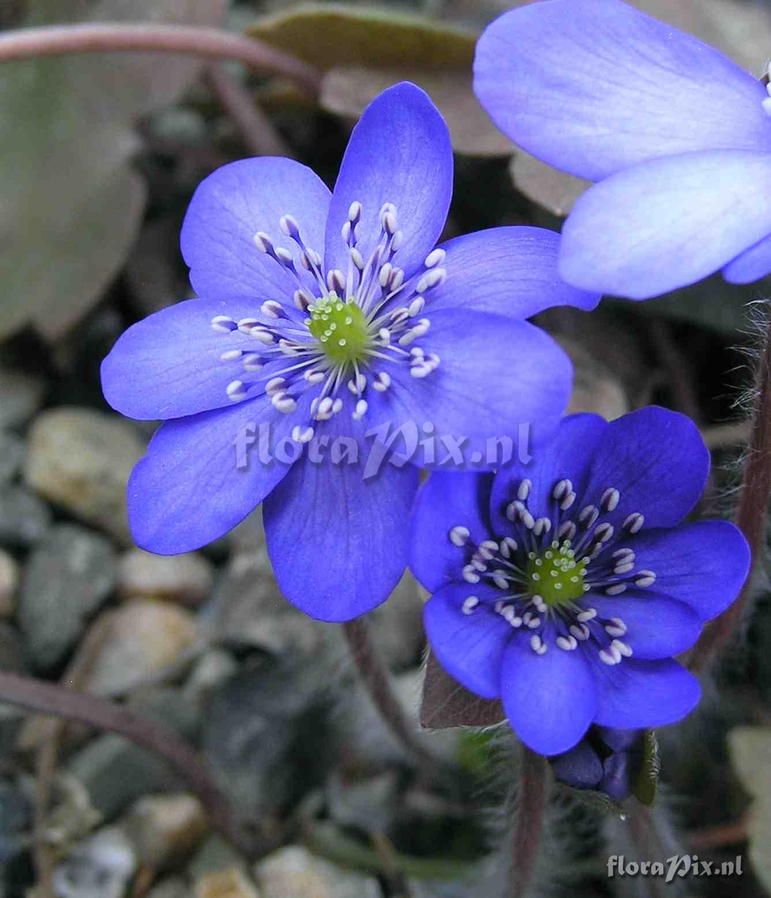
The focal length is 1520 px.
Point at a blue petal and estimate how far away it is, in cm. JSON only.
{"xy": [338, 528], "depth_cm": 8.6}
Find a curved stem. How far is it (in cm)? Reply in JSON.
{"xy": [382, 688], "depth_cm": 10.8}
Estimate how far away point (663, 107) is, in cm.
8.5
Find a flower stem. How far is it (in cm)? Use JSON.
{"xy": [527, 819], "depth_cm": 9.5}
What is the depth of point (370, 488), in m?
0.087
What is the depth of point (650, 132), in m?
0.084
